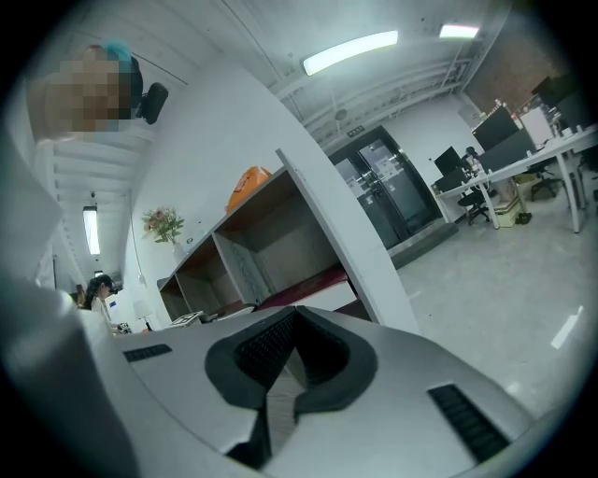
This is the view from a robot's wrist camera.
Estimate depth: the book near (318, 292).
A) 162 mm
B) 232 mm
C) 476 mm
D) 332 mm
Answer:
B
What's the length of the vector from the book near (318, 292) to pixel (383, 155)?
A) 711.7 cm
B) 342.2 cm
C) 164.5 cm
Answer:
B
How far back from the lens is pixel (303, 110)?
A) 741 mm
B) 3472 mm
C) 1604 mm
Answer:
C
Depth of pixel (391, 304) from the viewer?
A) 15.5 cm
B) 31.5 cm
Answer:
B
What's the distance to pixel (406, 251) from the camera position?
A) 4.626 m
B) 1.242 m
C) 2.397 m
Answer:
C
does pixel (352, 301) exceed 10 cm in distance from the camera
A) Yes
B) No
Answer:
A
